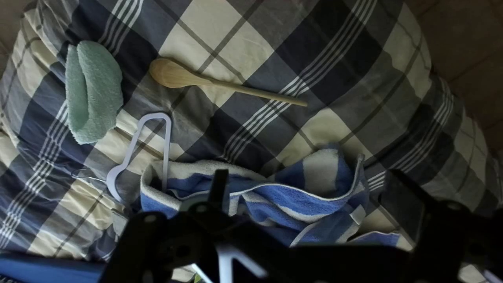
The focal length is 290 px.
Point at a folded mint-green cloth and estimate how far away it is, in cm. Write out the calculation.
Pixel: (93, 92)
Opposite edges: (92, 41), (95, 142)
Size in the image = √((95 − 92)² + (142 − 41)²) = 101 px
True size ≈ 17.9 cm
Distance = focal length × true size ÷ size in the image = 290 × 17.9 ÷ 101 = 51.4 cm
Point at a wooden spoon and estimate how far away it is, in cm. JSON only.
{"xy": [221, 83], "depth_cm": 53.9}
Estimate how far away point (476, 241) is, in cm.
11.2
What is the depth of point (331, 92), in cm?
54.2
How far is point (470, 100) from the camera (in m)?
1.135
